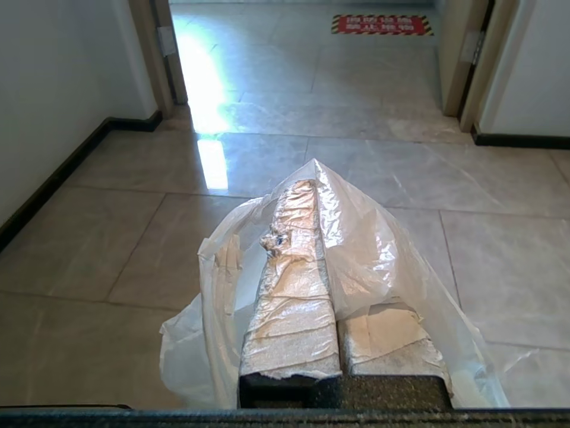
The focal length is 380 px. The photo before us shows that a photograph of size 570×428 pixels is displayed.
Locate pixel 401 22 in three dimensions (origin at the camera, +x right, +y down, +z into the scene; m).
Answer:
(0.742, -1.222, 2.438)

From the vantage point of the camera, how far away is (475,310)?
0.849 meters

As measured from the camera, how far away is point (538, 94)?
1211 mm

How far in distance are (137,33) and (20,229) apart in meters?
0.748

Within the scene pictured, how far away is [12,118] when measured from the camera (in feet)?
3.462

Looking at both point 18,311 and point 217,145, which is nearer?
point 18,311

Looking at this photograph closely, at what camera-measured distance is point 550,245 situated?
3.216ft

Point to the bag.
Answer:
(374, 255)

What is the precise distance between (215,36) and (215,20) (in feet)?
1.110

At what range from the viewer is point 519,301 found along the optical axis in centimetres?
86.0

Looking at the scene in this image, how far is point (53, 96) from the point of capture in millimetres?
1194

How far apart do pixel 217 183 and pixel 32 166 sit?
540mm

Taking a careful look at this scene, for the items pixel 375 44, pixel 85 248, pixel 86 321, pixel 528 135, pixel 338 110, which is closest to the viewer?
pixel 86 321

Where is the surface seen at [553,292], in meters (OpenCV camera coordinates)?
(0.620, 0.180, 0.875)

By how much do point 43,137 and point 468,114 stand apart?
1.421 metres

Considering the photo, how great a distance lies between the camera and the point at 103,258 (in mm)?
1003

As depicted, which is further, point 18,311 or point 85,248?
point 85,248

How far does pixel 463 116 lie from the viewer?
140.7cm
